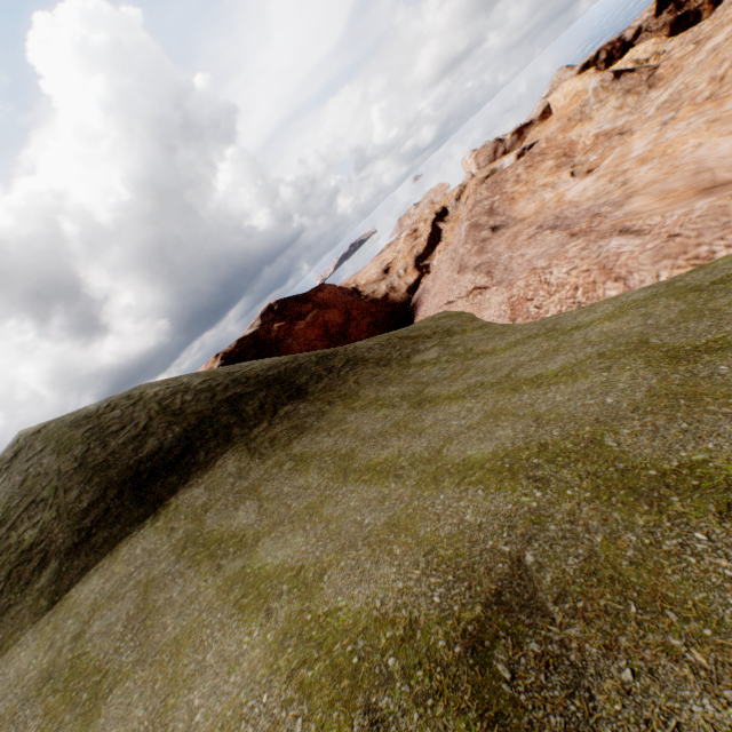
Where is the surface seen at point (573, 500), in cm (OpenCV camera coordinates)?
(242, 157, 427)

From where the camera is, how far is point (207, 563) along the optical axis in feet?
26.7

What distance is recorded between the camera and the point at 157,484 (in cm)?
1197

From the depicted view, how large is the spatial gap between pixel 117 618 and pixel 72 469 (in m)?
7.57

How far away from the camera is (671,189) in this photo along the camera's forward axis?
12.6 meters

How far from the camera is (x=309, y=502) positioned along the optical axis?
27.2ft

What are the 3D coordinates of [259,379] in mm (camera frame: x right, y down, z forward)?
(-4684, 576, 16031)

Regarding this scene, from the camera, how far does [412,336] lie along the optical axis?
18406mm

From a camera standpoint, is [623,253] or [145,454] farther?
[145,454]

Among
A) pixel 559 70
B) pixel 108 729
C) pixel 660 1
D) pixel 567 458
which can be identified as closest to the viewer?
pixel 567 458

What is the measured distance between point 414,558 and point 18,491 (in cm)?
1572

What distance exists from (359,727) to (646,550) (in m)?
2.94

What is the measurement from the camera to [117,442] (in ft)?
45.2

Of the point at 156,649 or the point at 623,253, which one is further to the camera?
the point at 623,253

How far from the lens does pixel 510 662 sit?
293cm

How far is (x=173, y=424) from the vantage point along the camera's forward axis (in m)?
14.0

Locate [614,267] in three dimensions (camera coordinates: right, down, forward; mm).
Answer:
(7408, -2946, 10898)

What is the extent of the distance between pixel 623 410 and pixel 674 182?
1274 cm

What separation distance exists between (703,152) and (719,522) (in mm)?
16380

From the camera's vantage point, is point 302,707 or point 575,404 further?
point 575,404

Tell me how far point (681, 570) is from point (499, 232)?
24554 millimetres

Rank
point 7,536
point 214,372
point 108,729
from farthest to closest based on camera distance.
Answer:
point 214,372
point 7,536
point 108,729

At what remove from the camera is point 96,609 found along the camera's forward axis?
850 centimetres
